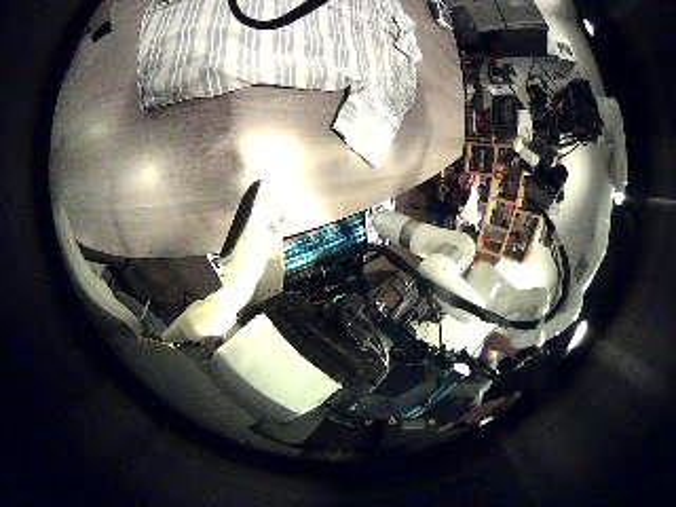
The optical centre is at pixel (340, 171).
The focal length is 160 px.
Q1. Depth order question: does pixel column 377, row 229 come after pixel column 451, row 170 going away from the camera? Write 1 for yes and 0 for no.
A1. 0

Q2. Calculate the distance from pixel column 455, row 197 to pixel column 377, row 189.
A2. ~162.4 cm

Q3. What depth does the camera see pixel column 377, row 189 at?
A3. ~40.1 cm

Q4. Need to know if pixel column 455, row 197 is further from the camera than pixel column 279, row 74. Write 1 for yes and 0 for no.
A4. 1

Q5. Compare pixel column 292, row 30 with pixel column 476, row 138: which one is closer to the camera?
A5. Pixel column 292, row 30

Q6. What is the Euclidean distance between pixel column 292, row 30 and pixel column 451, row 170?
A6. ~260.9 cm

